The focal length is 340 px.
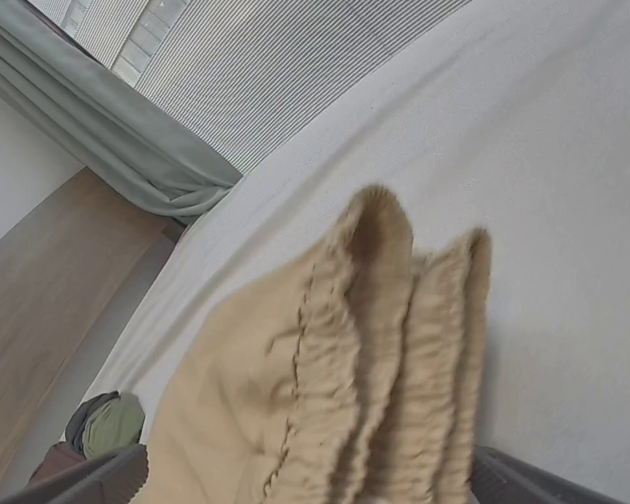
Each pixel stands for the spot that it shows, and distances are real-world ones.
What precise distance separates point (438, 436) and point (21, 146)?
1500 millimetres

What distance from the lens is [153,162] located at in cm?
107.9

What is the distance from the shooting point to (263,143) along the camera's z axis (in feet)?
3.780

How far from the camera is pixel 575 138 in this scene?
0.532 feet

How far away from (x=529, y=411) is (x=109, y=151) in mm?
1286

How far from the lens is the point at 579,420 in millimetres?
83

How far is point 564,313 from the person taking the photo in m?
0.112

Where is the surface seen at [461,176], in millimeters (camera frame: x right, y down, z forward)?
(102, -53, 223)

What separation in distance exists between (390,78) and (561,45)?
0.408 meters

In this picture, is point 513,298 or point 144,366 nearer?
point 513,298

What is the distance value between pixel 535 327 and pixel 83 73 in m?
1.318

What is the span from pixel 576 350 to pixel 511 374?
0.086 feet

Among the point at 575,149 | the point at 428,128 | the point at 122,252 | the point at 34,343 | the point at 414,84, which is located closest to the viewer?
the point at 575,149

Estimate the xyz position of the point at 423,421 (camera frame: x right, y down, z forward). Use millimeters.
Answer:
(31, 47, 85)

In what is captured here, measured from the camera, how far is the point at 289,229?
1.327 feet

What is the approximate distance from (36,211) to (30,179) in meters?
0.173

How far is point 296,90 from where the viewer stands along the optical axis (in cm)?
103.5

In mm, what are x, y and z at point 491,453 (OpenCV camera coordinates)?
(50, 55, 78)

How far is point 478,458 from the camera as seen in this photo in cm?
7.9

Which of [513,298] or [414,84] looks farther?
[414,84]

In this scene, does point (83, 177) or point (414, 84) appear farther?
point (83, 177)

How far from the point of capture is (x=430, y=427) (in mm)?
83

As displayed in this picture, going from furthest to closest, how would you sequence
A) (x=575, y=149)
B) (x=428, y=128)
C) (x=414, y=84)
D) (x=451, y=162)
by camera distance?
(x=414, y=84) > (x=428, y=128) > (x=451, y=162) > (x=575, y=149)
